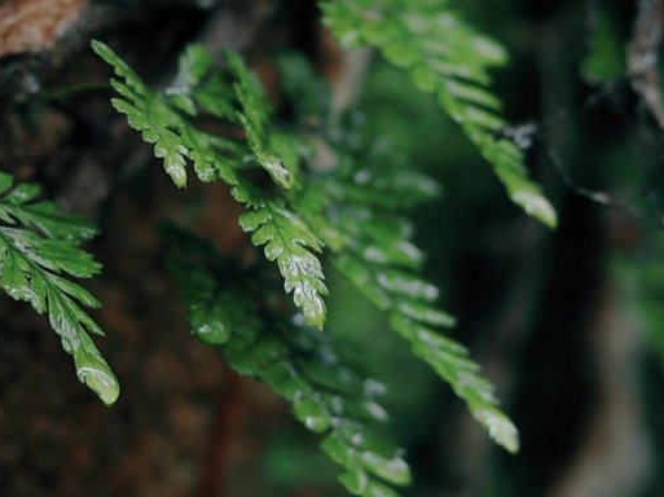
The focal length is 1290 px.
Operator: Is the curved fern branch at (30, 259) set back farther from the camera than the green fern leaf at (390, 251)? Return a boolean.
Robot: False
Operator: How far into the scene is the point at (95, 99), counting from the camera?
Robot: 0.357 m.
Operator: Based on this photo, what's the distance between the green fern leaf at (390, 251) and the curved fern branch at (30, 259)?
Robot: 0.101 m.
